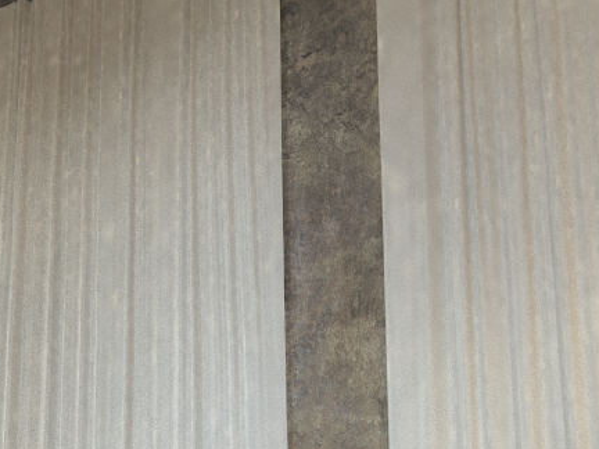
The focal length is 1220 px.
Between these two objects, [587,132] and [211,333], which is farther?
[211,333]

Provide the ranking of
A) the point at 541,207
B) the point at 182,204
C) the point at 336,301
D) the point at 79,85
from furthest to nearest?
the point at 79,85, the point at 182,204, the point at 336,301, the point at 541,207

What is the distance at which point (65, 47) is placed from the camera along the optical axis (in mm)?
12825

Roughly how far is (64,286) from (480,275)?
13.6 ft

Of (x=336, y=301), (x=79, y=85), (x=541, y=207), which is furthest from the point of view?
(x=79, y=85)

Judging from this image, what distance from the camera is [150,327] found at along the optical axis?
1116 cm

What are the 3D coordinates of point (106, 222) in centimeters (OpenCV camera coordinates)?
(-187, -2, 1177)

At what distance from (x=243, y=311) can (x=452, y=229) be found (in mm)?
1977

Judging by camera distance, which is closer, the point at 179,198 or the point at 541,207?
the point at 541,207

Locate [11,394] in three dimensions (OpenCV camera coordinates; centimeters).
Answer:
(-278, 163, 1152)

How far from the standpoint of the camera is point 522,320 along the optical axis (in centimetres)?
956

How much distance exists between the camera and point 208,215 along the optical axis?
11.3 meters

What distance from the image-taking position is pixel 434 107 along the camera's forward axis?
1067 centimetres

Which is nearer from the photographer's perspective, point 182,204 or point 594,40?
point 594,40

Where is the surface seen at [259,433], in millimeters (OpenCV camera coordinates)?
(-333, 1772, 10249)

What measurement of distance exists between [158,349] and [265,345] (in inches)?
42.5

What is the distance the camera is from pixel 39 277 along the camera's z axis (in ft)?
39.1

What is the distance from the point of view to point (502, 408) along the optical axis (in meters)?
9.44

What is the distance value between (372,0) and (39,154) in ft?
12.0

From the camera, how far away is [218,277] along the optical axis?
36.0 ft

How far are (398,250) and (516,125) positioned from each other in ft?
4.49

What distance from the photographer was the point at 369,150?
35.9ft

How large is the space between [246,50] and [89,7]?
211cm
